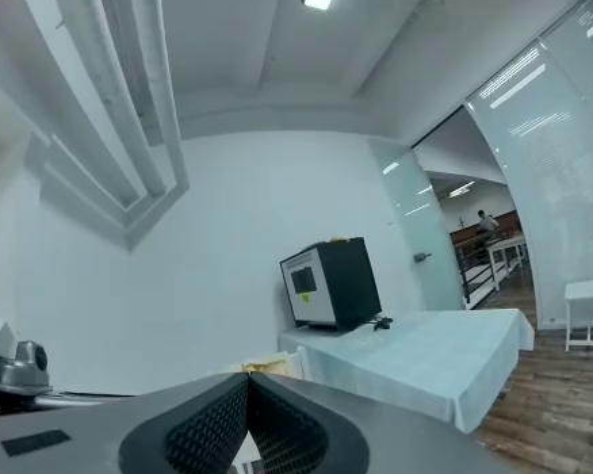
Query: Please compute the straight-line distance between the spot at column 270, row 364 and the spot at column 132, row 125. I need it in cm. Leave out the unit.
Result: 129.7
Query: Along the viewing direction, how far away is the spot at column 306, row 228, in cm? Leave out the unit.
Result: 170.6
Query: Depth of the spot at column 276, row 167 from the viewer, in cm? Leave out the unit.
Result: 180.5
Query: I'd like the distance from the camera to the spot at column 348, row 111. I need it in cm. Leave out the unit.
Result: 269.7
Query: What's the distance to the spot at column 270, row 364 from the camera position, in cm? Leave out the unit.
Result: 56.5
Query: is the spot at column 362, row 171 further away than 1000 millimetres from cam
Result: Yep
